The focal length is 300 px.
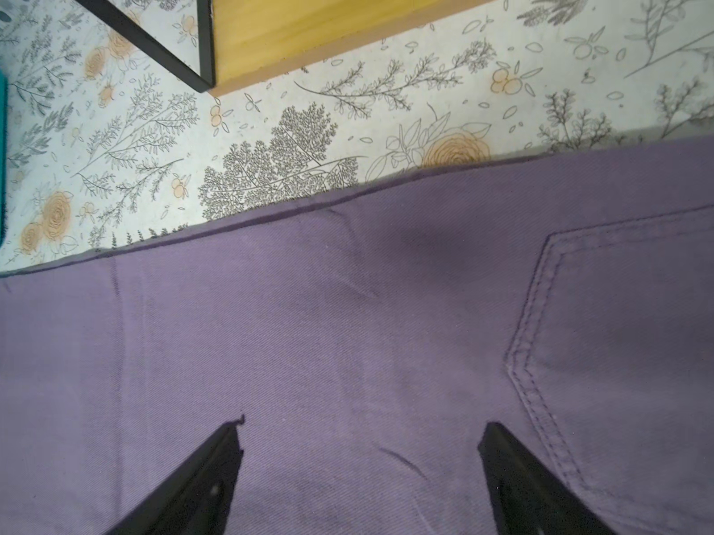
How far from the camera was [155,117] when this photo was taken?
26.0cm

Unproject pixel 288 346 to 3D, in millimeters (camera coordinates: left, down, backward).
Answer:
(46, 50, -202)

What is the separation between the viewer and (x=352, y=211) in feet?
0.64

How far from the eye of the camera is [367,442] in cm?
18.1

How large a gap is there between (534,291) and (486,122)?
0.308 ft

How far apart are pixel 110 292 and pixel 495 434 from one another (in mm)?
306

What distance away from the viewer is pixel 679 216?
0.464 feet

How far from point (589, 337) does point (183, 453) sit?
272 mm

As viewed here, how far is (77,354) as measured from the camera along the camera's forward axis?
267 mm

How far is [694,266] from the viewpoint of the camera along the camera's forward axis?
5.45 inches

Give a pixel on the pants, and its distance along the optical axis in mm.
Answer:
(306, 324), 199 mm

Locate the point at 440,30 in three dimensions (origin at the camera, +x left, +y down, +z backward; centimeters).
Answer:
(-5.2, -13.8, -18.6)

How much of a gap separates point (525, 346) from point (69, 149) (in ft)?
1.37

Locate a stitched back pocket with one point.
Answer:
(655, 347)

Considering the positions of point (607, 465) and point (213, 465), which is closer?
point (213, 465)

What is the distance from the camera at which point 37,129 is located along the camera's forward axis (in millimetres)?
313

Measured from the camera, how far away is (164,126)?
25.6 cm

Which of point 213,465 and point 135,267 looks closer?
point 213,465

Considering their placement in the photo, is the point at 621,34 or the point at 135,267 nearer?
the point at 621,34
